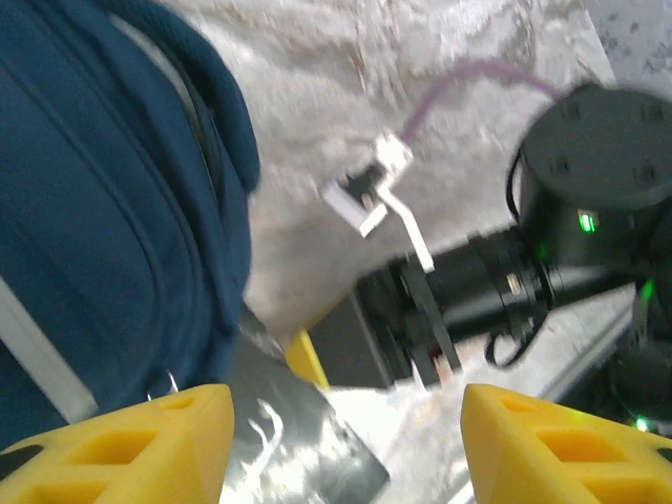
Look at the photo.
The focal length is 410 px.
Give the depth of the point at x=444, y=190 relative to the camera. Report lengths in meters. about 0.374 meters
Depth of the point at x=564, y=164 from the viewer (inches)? about 5.7 inches
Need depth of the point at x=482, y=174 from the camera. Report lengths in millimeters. about 399 millimeters
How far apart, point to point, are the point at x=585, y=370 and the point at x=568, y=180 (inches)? about 13.8 inches
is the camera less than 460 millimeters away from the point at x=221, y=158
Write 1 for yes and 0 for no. 1
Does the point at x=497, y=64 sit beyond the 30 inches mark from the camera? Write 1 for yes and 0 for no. 0
